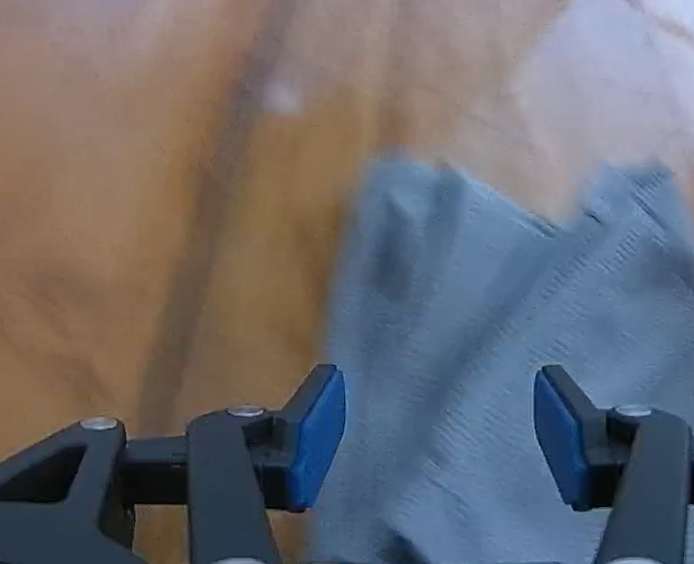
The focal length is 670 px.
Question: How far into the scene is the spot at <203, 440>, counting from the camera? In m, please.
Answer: about 0.10 m

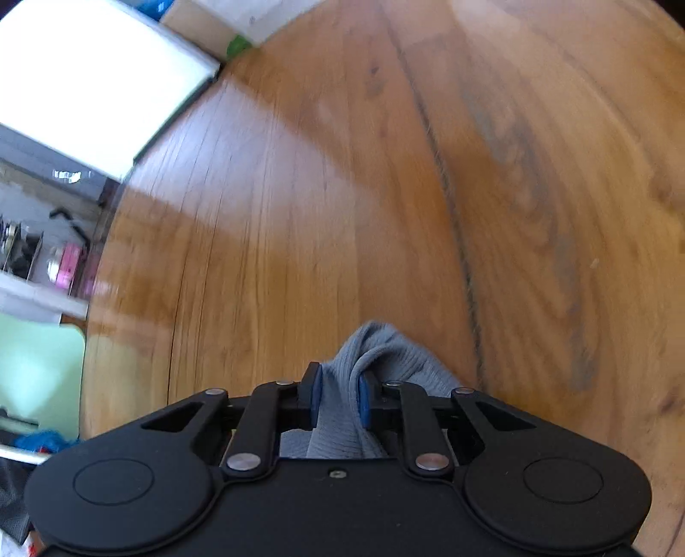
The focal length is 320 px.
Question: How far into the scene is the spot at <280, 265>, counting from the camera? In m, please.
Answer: about 0.27 m

